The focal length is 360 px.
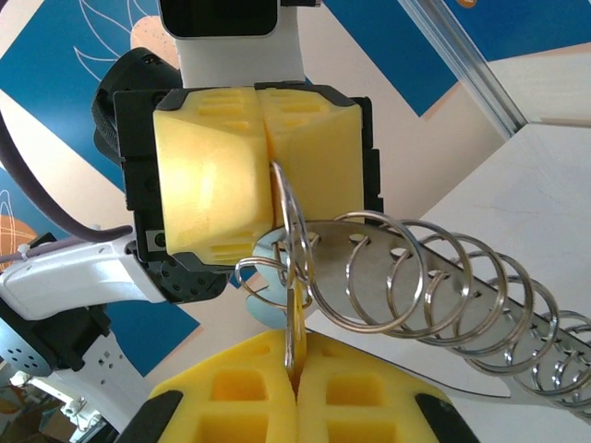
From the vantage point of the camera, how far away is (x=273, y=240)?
0.224 ft

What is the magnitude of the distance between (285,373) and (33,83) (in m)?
0.81

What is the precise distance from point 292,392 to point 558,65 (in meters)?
0.64

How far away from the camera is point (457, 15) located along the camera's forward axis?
62.1cm

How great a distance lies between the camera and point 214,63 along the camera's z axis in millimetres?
134

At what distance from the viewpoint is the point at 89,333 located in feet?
1.30

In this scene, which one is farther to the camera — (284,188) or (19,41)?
(19,41)

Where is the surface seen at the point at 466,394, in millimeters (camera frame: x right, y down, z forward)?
(181, 181, 377)

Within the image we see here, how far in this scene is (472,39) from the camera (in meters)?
0.64

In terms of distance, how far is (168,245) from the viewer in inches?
3.28

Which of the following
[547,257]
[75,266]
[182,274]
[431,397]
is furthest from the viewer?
[547,257]

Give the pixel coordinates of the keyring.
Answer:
[292,208]

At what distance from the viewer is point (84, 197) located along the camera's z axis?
0.73 metres

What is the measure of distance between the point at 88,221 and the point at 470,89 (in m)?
0.81

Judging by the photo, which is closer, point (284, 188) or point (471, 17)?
point (284, 188)

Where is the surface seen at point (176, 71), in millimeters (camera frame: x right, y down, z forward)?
(-68, -87, 210)

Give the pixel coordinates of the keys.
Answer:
(434, 277)

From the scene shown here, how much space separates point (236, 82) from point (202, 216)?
0.08 m

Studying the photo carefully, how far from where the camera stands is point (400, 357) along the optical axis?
1.603ft
